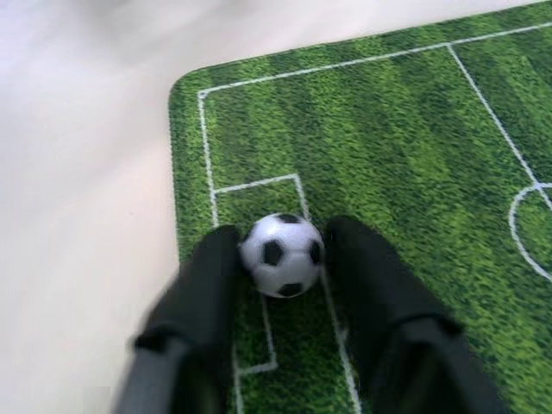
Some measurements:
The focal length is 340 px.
[request] Say the depth of the soccer ball at <283, 254>.
1. 3.2 inches
2. 2.2 inches
[reply] 1.
[request] What's the depth of point <72, 73> in this frame?
1. 6.0 inches
2. 2.8 inches
[reply] 1.
[request] How far back is point <471, 33> relative to point <410, 150>, as seen by the camera?
1. 0.9 inches
2. 1.8 inches
[reply] 1.
